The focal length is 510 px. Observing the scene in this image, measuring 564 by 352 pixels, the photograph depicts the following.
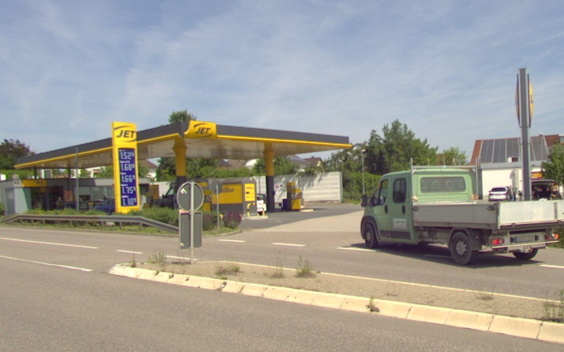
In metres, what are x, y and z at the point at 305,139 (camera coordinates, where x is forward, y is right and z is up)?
(39.20, 1.88, 2.70)

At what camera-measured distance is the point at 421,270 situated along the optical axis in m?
10.1

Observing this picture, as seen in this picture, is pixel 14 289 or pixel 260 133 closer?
pixel 14 289

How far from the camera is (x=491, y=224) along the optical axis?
973 cm

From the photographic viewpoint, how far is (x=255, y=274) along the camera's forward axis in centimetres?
883

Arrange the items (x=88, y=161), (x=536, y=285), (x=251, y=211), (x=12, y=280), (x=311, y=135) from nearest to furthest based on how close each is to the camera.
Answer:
1. (x=536, y=285)
2. (x=12, y=280)
3. (x=251, y=211)
4. (x=311, y=135)
5. (x=88, y=161)

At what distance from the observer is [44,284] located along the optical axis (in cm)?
1004

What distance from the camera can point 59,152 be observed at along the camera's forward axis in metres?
44.3

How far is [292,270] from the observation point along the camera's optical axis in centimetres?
965

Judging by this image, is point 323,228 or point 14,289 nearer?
point 14,289

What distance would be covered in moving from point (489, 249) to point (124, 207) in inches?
997

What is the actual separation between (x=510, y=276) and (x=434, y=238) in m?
3.21

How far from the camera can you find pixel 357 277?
946 cm

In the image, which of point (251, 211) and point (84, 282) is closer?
point (84, 282)

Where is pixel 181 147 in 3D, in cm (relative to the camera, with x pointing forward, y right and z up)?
(3646, -689, 190)

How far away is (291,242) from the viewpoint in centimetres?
1770

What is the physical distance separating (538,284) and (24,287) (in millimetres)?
8920

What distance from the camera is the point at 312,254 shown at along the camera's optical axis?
13.6 meters

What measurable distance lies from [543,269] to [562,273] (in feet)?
1.85

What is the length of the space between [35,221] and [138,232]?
42.3 feet

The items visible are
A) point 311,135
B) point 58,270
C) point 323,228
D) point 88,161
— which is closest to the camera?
point 58,270

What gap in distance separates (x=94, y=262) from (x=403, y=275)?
27.3 ft

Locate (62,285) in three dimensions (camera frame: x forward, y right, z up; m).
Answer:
(9.73, -4.00, -1.96)
